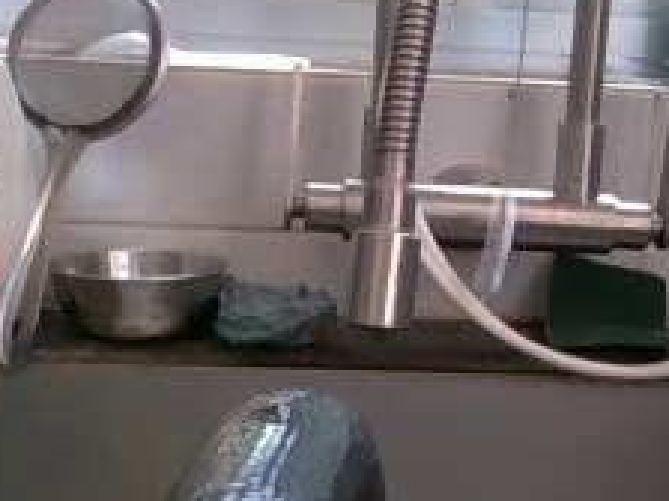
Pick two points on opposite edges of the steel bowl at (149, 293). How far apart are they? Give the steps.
Physical size ≈ 7.2 cm
Edge pixels: (58, 293), (216, 293)
Size in the image = 216 - 58 = 158 px
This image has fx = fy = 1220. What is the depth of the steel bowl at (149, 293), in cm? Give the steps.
Distance = focal length × physical size / size in the image = 1220 × 7.2 / 158 = 55.6 cm
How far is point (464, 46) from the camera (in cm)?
60.6
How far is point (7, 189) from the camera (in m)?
0.551
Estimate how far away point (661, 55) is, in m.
0.675
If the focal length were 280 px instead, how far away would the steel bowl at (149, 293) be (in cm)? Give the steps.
Distance = focal length × physical size / size in the image = 280 × 7.2 / 158 = 12.8 cm
